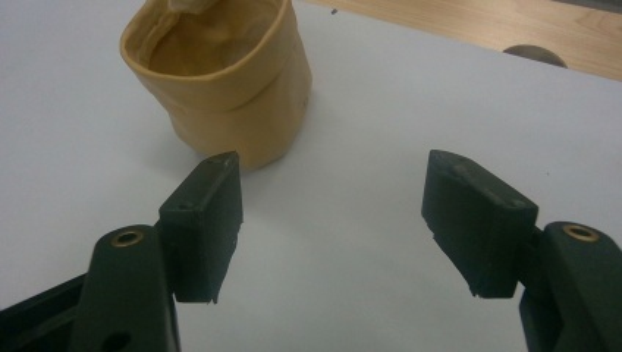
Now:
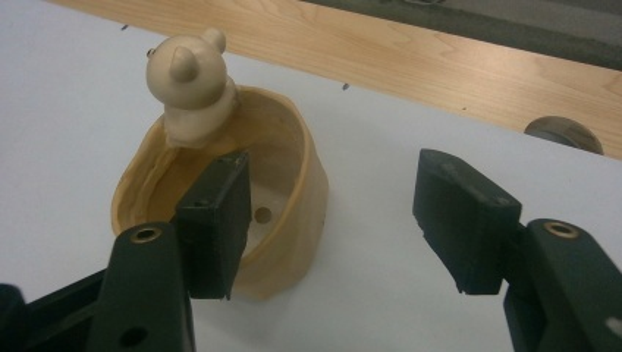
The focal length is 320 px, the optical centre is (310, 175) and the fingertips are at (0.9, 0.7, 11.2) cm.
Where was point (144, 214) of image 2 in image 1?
[148, 61]
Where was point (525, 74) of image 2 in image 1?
[503, 9]
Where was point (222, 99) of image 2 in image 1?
out of view
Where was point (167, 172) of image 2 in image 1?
[168, 37]
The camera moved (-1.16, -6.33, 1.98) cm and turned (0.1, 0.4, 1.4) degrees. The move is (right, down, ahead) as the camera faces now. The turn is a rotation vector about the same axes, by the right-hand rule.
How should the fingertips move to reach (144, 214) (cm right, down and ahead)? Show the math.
Same point in image 1: (148, 61)
Lens distortion: small
Corrected for the turn = (148, 61) rotated by (-0.1, -0.4, -1.4) degrees = (143, 65)
Disparity in y = 65 - 214 = -149 px
Pixels from centre = 65 - 175 = -110 px
Depth = (focal length * move down - pixels from centre * move ahead) / disparity = (320 * (-6.33) - (-110) * 1.98) / (-149) = (-2025.6 - (-217.8)) / (-149) = -1807.8 / (-149) = 12.1 cm
Right of the camera = (x - centre x) * depth / focal length = (144 - 310) * 12.1 / 320 = -6.3 cm
Down from the camera = (y - centre y) * depth / focal length = (214 - 175) * 12.1 / 320 = 1.5 cm
Offset = (right, down, depth) - fingertips = (-6.3, 1.5, 12.1) - (0.9, 0.7, 11.2) = (-7.2, 0.8, 0.9) cm
Between the fingers? no
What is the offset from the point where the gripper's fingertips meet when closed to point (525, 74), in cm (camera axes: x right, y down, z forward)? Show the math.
Same point in image 1: (503, 9)
Lens distortion: small
Corrected for the turn = (503, 9) rotated by (-0.1, -0.4, -1.4) degrees = (496, 6)
Disparity in y = 6 - 74 = -68 px
Pixels from centre = 6 - 175 = -169 px
Depth = (focal length * move down - pixels from centre * move ahead) / disparity = (320 * (-6.33) - (-169) * 1.98) / (-68) = (-2025.6 - (-334.62)) / (-68) = -1690.98 / (-68) = 24.9 cm
Right of the camera ≈ 16.9 cm
Down from the camera ≈ -8.0 cm
Offset = (right, down, depth) - fingertips = (16.9, -8.0, 24.9) - (0.9, 0.7, 11.2) = (16.0, -8.7, 13.7) cm
Between the fingers? no
